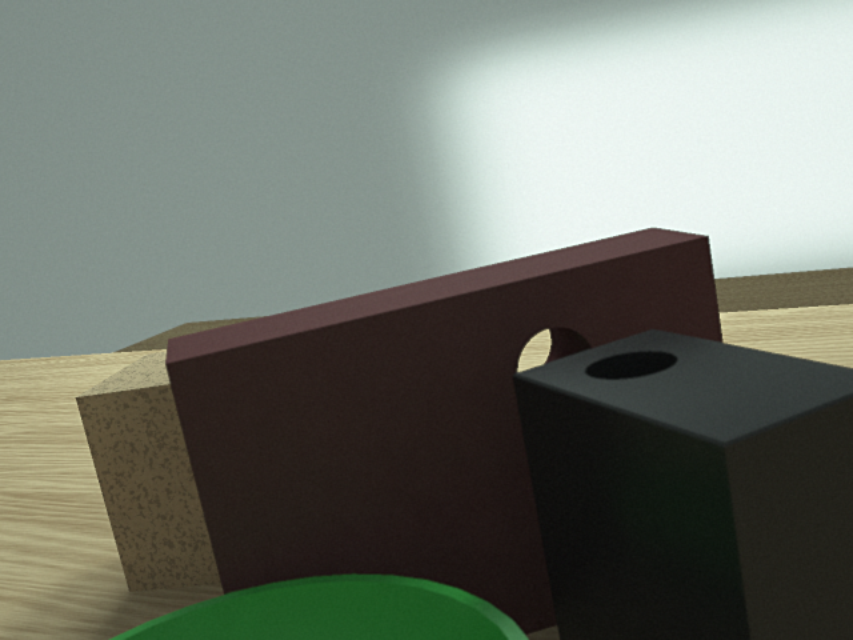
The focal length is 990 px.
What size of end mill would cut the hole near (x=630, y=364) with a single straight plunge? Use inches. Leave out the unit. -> 0.7
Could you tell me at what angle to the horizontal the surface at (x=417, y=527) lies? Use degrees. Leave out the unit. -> 90
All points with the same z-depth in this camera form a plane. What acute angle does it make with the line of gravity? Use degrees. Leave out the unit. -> 12
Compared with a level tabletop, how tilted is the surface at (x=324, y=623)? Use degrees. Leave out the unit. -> 67
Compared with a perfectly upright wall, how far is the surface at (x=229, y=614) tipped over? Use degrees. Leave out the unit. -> 12
